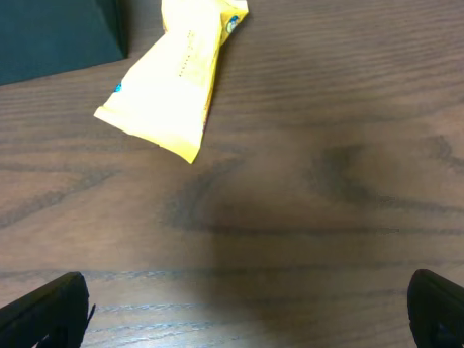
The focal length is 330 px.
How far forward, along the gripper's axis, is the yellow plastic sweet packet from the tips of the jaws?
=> 131 mm
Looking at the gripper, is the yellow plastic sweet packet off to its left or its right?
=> left
